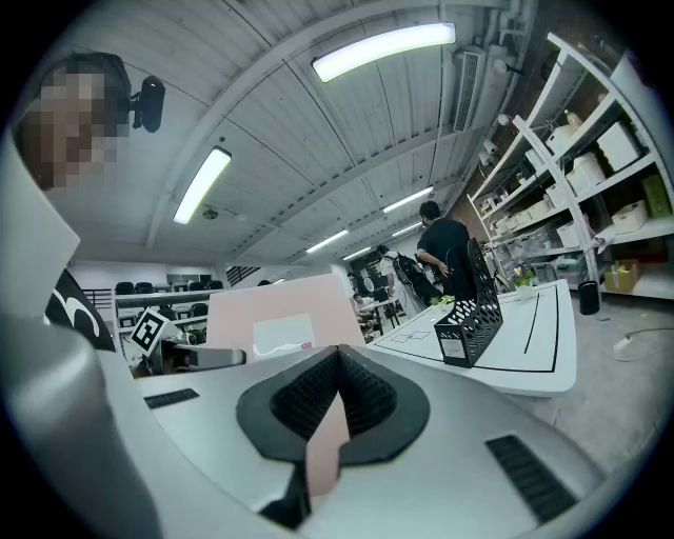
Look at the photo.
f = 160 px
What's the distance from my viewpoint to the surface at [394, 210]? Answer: Roughly 440.4 cm.
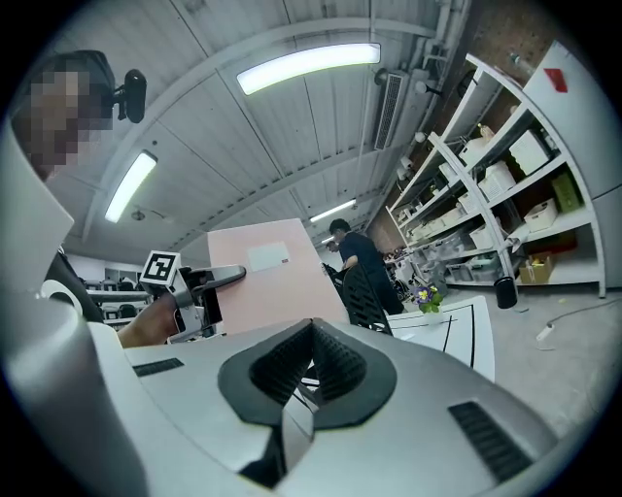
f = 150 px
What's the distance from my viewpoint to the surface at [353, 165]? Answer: Roughly 286.6 cm.
